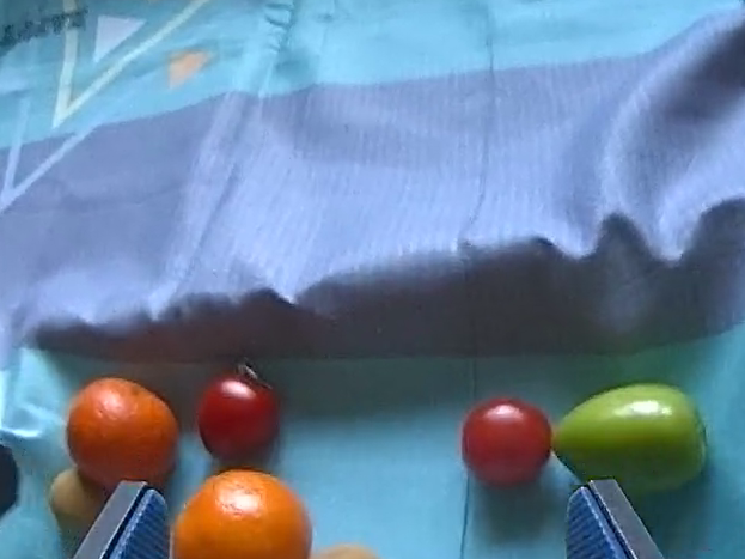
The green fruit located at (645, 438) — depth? Around 19cm.
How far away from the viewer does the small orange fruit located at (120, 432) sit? Around 24cm.
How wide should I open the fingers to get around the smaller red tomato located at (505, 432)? Around 3cm.
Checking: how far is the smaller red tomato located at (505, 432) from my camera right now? Around 22cm.
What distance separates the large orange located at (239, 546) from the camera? Around 20cm.
